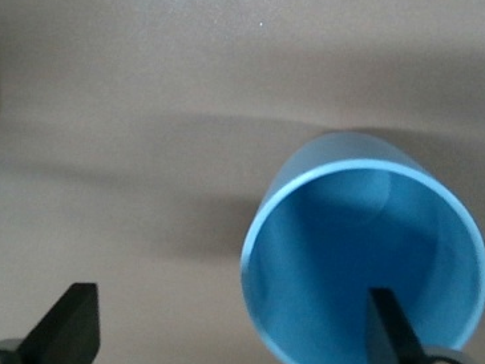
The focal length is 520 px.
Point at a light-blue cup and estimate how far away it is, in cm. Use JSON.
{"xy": [354, 219], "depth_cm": 26.7}
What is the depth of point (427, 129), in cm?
25.6
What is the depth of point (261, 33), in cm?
25.4
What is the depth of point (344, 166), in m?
0.157
